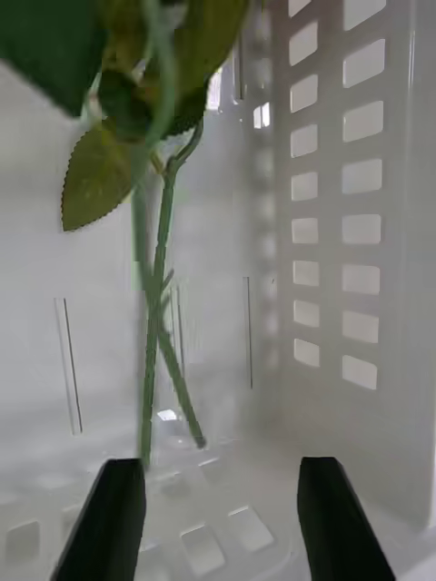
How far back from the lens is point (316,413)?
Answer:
I'd say 218 mm.
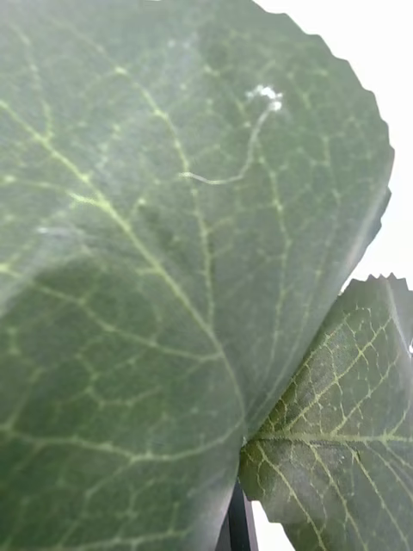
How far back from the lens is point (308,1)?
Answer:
I'd say 242 mm.
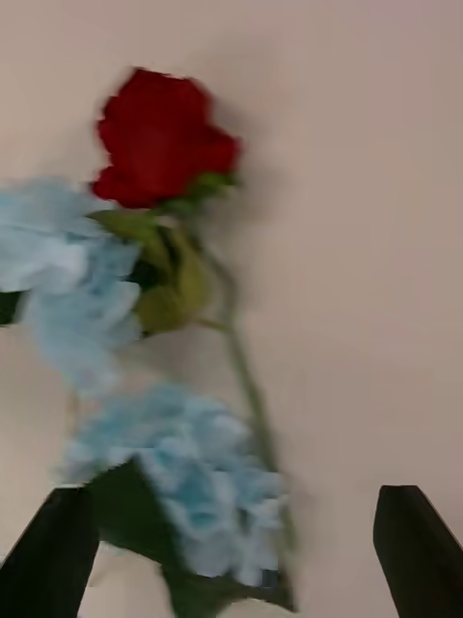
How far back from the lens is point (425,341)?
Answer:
I'd say 202 mm.
